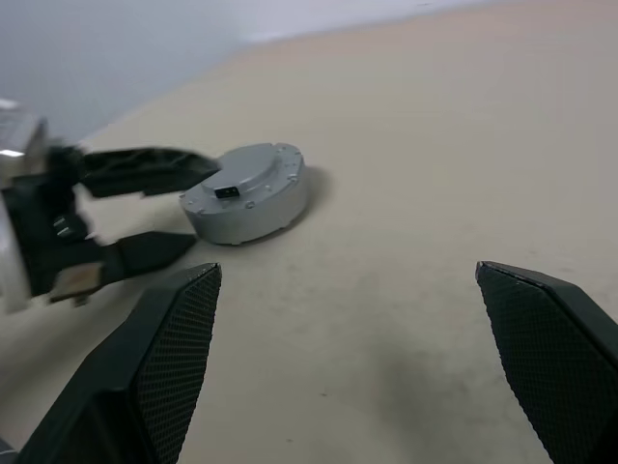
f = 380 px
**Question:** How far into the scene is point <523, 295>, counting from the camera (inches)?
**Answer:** It's 3.2 in away.

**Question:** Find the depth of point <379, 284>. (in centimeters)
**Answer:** Estimated at 19.5 cm.

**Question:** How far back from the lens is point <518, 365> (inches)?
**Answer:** Point <518, 365> sits about 3.3 in away.

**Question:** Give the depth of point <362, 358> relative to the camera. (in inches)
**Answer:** I'd say 6.5 in.

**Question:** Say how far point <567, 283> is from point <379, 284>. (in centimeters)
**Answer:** The distance is about 12.0 cm.

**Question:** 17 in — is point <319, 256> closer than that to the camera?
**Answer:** Yes.

